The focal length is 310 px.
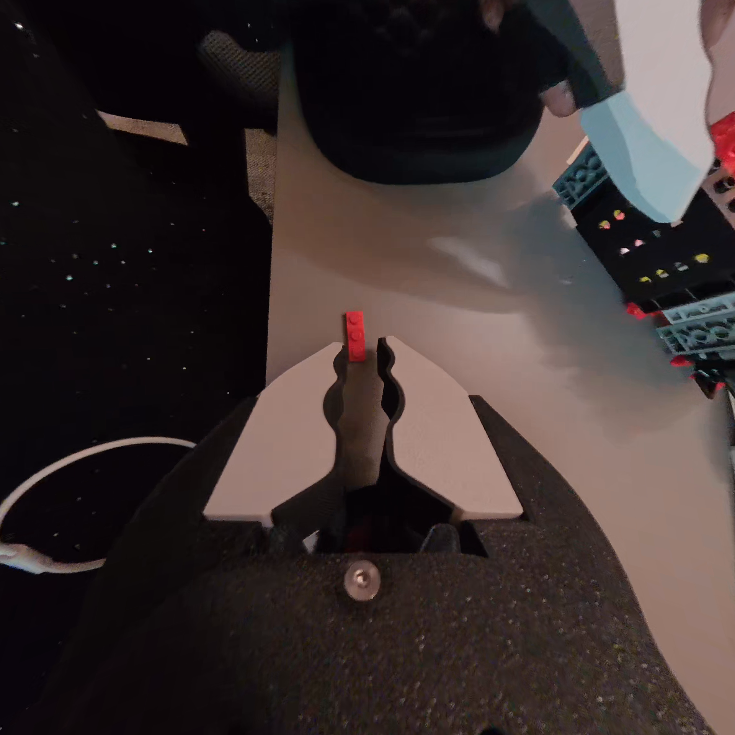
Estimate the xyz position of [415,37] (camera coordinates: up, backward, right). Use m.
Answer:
(0.157, -0.147, 0.023)

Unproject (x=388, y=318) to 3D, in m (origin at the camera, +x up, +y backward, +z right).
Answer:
(0.024, -0.153, 0.011)

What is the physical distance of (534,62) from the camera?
104 millimetres

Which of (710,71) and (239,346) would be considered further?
(239,346)

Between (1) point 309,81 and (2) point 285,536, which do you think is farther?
(1) point 309,81

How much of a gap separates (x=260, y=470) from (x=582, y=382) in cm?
16.1

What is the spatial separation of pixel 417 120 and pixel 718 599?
27.7 centimetres

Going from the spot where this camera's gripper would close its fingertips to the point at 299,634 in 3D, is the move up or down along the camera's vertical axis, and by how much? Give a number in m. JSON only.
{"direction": "down", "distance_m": 0.048}

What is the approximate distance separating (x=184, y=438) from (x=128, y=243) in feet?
0.301

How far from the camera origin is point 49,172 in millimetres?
139

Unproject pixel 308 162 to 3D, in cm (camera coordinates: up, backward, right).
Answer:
(10.4, -15.7, -3.0)

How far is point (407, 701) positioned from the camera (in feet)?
0.127

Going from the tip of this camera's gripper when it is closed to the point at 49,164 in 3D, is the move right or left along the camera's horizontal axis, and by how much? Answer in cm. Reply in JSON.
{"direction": "left", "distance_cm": 14.2}

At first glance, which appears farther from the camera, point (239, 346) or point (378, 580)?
point (239, 346)

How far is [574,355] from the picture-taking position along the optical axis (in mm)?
159

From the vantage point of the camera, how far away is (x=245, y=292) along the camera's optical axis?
0.487 feet

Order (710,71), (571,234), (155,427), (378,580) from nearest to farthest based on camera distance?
1. (378,580)
2. (710,71)
3. (155,427)
4. (571,234)

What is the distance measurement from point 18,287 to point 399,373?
0.546ft

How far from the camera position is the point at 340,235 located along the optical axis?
0.155 meters

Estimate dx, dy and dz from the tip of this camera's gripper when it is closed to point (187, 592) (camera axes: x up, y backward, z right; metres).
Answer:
(-0.045, 0.095, -0.027)

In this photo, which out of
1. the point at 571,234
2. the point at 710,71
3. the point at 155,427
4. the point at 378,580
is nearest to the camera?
the point at 378,580

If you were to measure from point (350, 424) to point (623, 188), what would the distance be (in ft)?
0.455

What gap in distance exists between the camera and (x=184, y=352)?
0.139m

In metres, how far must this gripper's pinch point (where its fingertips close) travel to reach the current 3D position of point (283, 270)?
0.055

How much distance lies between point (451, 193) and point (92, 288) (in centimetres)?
17.7

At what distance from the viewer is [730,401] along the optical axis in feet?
0.527

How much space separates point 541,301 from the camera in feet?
0.527
